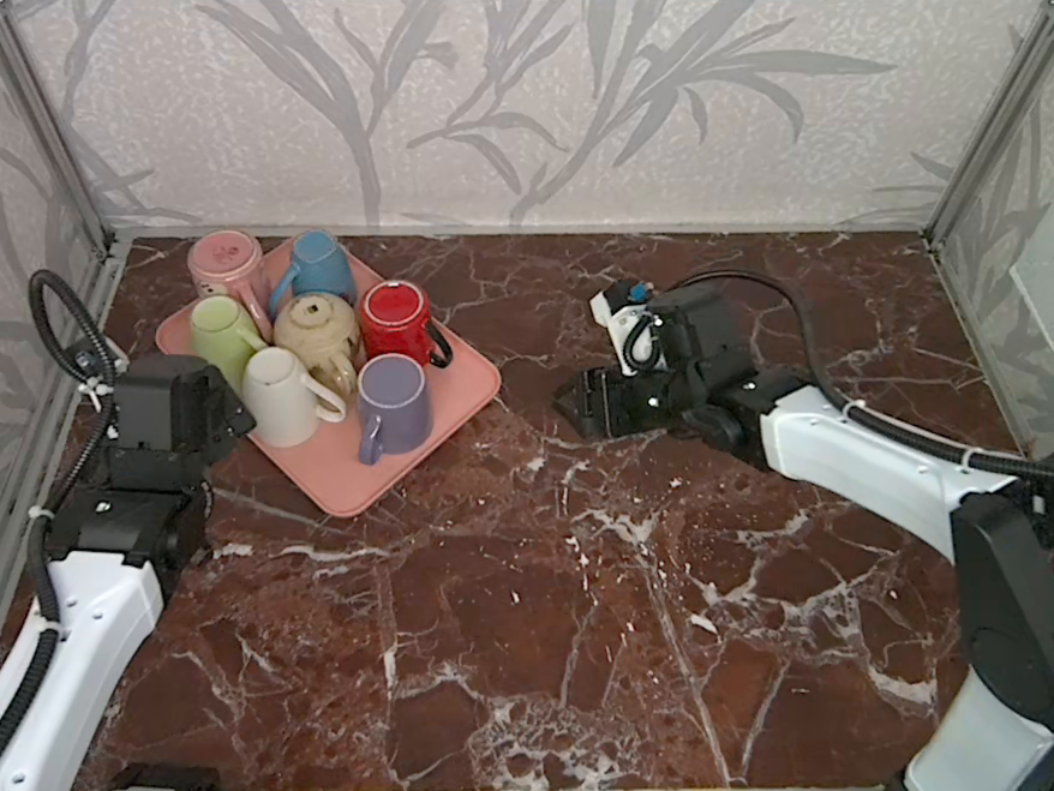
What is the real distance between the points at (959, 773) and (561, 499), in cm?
45.8
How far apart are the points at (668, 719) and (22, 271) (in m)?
0.91
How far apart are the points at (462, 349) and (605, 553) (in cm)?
30.3
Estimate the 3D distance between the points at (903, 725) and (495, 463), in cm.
47.3
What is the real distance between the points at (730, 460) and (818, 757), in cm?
31.2
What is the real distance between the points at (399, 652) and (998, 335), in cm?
88.0
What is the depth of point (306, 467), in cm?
99.6
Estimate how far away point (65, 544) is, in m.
0.55
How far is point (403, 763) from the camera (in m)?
0.81
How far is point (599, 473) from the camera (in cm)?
100.2
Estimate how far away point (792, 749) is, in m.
0.82
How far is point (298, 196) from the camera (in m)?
1.25
